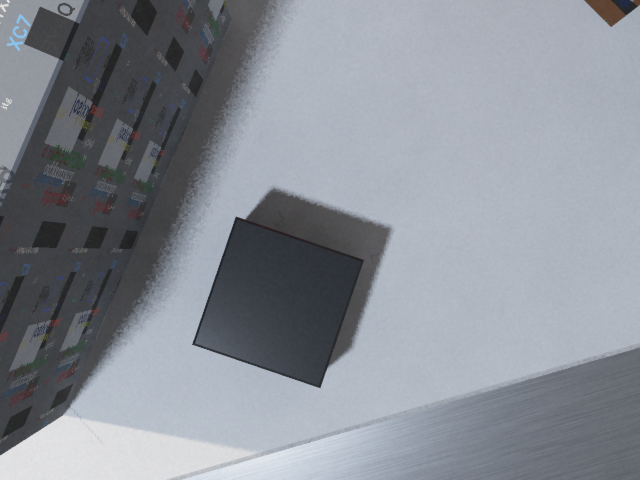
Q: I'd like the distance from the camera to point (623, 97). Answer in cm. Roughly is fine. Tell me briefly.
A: 43cm, roughly.
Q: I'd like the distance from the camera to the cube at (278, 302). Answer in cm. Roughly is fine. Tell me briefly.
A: Looks like 38cm.
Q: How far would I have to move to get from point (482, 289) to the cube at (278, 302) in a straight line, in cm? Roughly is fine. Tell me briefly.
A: Around 9cm.
